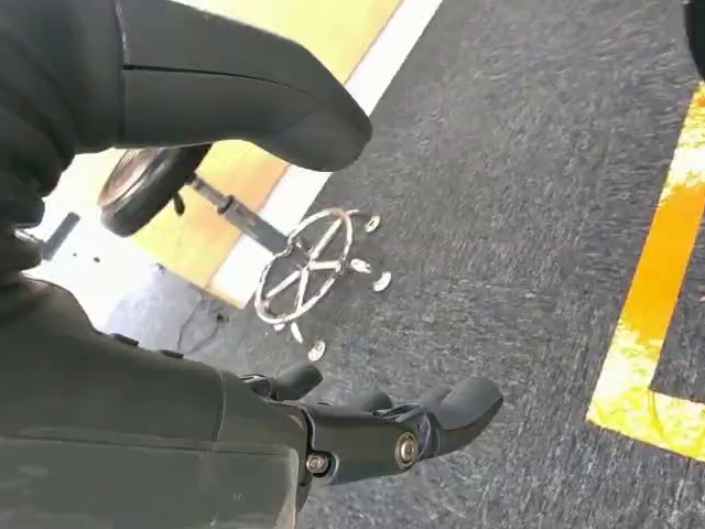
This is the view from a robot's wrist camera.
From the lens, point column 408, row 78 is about 1.356 meters away.
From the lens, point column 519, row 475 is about 0.590 meters away.
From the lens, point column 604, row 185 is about 0.720 meters away.
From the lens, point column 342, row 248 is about 1.106 meters away.
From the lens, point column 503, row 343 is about 0.706 meters away.
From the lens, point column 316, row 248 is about 1.125 meters away.
